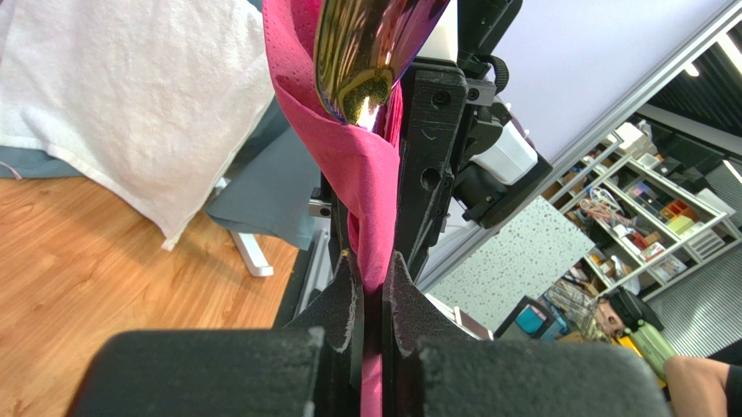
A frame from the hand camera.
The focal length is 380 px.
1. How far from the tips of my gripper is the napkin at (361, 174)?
The gap is 5.3 cm.
